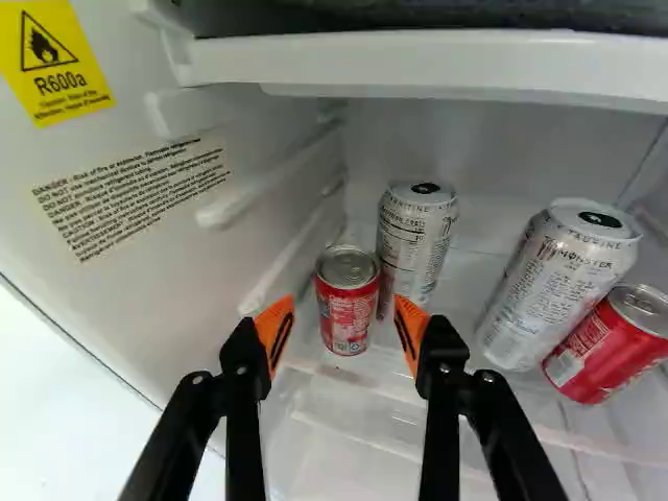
Give the depth of the fridge shelf relative to the camera. Use cm. Leave out the unit.

8.8

Looking at the small red can at <347, 299>, how wide is it? Use cm. Leave out the unit.

5.2

Measure the tall silver can at <413, 242> to the fridge shelf, straight line. Use cm. Leave out the unit.

12.8

Tell me how far into the scene the tall silver can at <413, 242> sits, measured from the camera. Use cm. Leave out the unit.

20.1

please estimate depth for the small red can at <347, 299>
Use cm. Leave out the unit.

20.2

